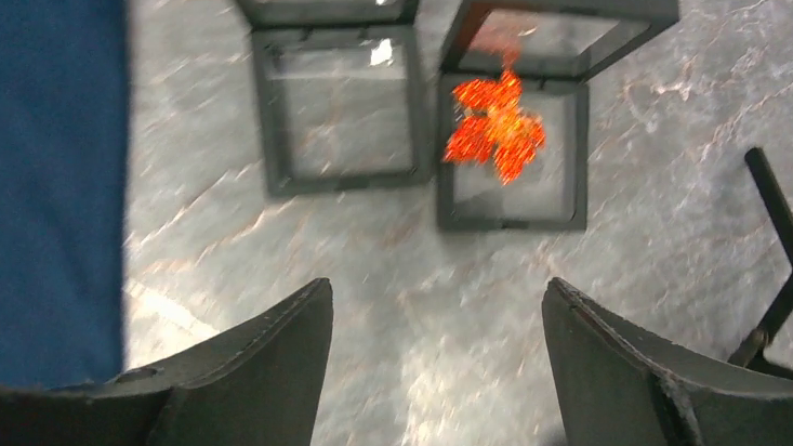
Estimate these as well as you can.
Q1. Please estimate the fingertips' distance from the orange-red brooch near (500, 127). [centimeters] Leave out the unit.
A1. 8.6

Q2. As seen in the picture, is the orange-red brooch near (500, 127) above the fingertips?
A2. yes

